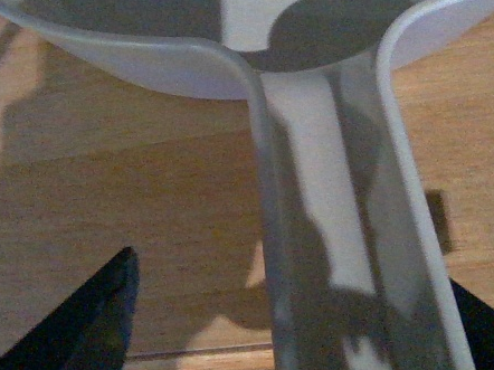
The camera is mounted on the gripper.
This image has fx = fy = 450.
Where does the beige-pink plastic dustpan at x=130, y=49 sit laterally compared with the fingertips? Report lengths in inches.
left 1.2 inches

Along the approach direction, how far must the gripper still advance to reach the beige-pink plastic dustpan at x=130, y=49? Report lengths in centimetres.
approximately 2.6 centimetres

